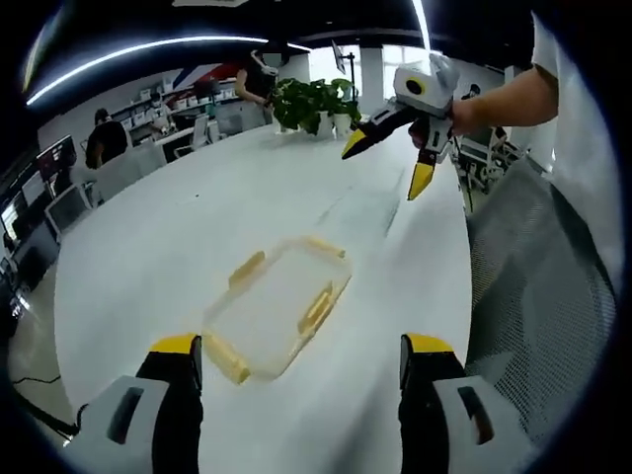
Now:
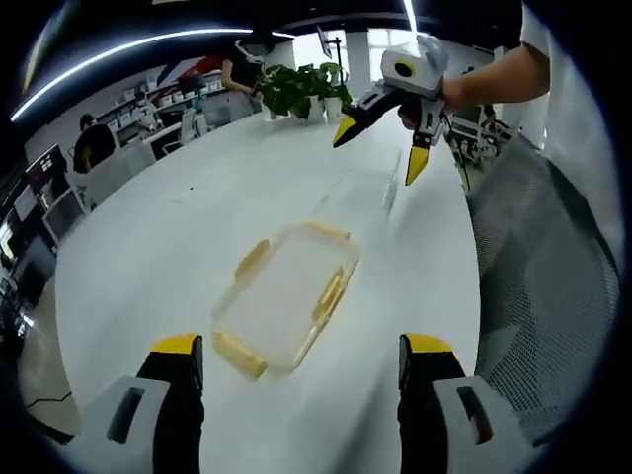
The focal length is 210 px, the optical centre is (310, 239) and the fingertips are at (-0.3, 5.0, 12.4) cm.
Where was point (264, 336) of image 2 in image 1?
[252, 344]
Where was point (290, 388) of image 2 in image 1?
[275, 394]
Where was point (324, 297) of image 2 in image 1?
[310, 312]
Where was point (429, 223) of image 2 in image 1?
[426, 244]
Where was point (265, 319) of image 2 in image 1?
[254, 327]
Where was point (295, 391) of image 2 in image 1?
[281, 397]
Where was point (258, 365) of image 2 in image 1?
[240, 371]
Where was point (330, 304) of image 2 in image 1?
[316, 319]
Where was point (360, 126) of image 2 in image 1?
[370, 141]
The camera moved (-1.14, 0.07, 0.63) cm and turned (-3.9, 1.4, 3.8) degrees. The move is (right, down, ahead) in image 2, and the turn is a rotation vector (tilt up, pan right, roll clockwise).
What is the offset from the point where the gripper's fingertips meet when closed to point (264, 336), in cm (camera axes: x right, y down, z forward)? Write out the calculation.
In image 1: (252, 344)
Lens distortion: too large to triangulate
Estimated depth ≈ 18.7 cm
Right of the camera ≈ -4.5 cm
Down from the camera ≈ 9.5 cm
From the fingertips = (right, down, depth) − fingertips = (-4.5, 9.5, 18.7) − (-0.3, 5.0, 12.4) = (-4.2, 4.5, 6.3) cm
Between the fingers? no
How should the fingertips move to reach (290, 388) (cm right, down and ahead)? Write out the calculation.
In image 1: (275, 394)
Lens distortion: too large to triangulate
Estimated depth ≈ 14.9 cm
Right of the camera ≈ -1.7 cm
Down from the camera ≈ 13.0 cm
From the fingertips = (right, down, depth) − fingertips = (-1.7, 13.0, 14.9) − (-0.3, 5.0, 12.4) = (-1.4, 8.0, 2.5) cm
Between the fingers? no
